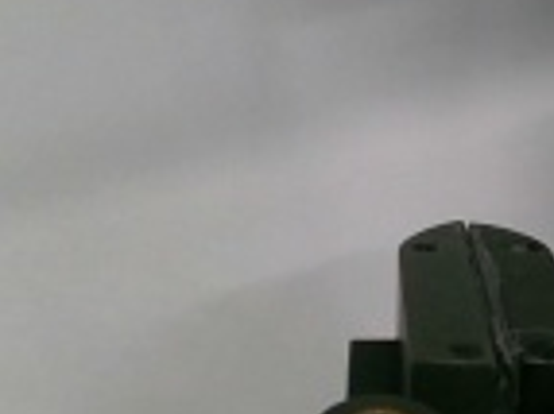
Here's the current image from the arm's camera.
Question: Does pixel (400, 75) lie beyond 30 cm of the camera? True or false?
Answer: False

